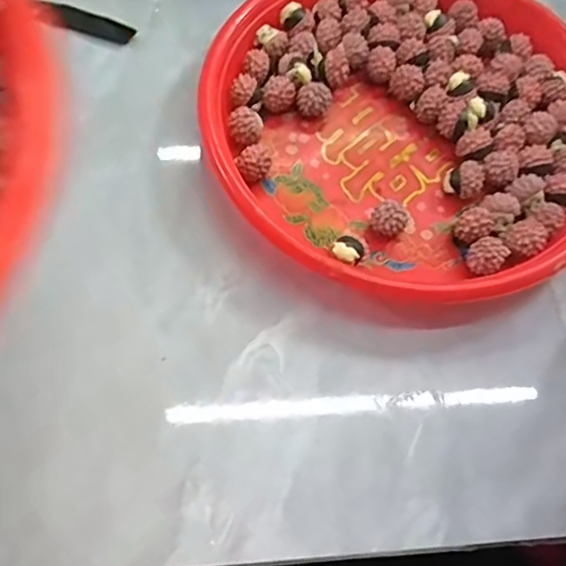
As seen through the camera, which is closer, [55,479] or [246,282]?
[55,479]

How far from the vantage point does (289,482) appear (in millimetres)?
261

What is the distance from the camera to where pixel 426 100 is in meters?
0.346

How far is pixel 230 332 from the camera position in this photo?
0.287 m

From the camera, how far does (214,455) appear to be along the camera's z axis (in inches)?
10.24

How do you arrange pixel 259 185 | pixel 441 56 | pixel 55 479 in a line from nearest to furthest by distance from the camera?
pixel 55 479 < pixel 259 185 < pixel 441 56

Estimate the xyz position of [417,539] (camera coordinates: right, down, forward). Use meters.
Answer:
(0.063, 0.120, 0.257)

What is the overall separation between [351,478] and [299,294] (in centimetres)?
9.8

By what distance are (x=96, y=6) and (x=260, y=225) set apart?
0.667ft

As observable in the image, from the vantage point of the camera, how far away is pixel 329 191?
32.9 centimetres

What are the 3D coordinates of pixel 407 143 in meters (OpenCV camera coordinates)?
(0.074, -0.083, 0.348)

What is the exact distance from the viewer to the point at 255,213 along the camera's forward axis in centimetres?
28.9

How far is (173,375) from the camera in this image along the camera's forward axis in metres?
0.273

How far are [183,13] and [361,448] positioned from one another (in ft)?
0.977

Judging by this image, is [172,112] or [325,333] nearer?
[325,333]

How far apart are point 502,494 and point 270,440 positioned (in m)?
0.114

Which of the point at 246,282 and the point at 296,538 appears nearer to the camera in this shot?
the point at 296,538

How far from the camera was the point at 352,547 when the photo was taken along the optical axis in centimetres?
25.1

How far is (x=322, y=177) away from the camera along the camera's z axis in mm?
333

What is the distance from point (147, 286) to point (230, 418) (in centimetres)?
8.3

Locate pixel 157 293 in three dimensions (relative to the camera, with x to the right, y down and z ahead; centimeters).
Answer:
(-6.6, 0.6, 29.1)

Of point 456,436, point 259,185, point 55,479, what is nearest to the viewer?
point 55,479

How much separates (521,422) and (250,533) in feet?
0.481
